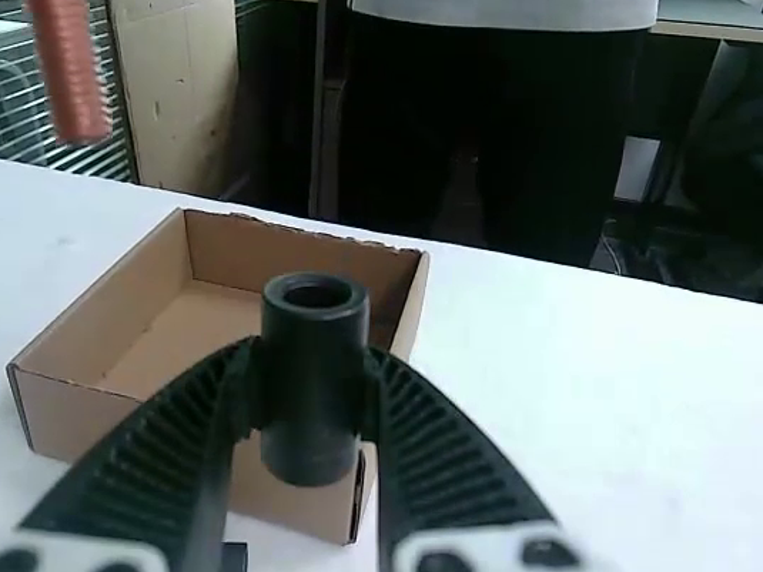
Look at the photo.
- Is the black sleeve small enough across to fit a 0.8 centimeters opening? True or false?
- False.
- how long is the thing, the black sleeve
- close to 4.4 centimeters
